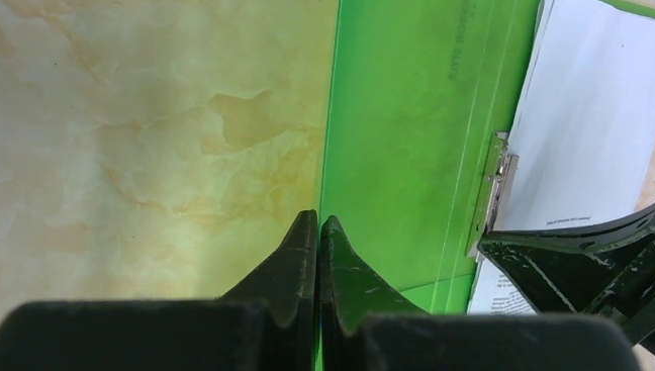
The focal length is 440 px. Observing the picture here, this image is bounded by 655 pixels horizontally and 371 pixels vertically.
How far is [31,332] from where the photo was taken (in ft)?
0.106

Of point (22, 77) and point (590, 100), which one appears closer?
point (22, 77)

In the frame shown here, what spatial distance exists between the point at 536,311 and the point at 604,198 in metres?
0.179

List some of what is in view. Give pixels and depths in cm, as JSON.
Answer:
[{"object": "folder cover", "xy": [407, 129], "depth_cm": 27.2}, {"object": "files", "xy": [599, 119], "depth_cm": 37.5}]

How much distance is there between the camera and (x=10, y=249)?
18.0 centimetres

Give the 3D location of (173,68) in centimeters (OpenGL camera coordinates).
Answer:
(-6.9, 5.2, -19.0)

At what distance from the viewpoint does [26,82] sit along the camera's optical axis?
0.164m

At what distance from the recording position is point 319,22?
219 mm

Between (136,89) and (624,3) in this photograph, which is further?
(624,3)

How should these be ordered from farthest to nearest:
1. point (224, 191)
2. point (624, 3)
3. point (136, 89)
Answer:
point (624, 3) → point (224, 191) → point (136, 89)

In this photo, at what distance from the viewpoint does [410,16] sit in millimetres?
246

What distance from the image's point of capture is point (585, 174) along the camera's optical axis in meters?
0.388

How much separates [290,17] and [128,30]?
0.246 feet

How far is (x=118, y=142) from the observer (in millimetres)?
189

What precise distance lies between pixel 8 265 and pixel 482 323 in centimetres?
21.1

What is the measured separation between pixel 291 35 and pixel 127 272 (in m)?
0.140

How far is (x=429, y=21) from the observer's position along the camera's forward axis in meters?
0.254

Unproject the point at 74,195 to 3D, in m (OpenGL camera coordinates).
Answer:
(-0.110, -0.004, -0.186)
